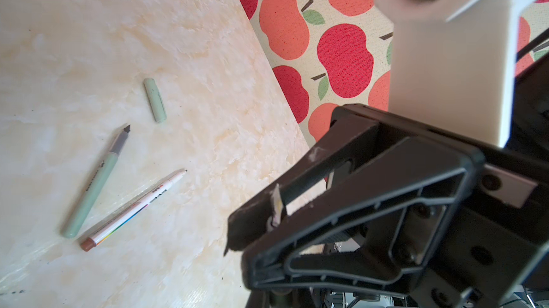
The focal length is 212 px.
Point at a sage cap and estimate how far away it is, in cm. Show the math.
Pixel: (155, 99)
Opposite edges: (148, 78), (162, 121)
Size in the image = sqrt((162 - 148)^2 + (121 - 78)^2) = 45 px
Actual size: about 5.8 cm
Depth = focal length * actual size / size in the image = 212 * 5.8 / 45 = 27.3 cm
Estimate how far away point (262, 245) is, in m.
0.066
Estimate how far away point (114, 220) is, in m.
0.215
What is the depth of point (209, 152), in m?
0.348
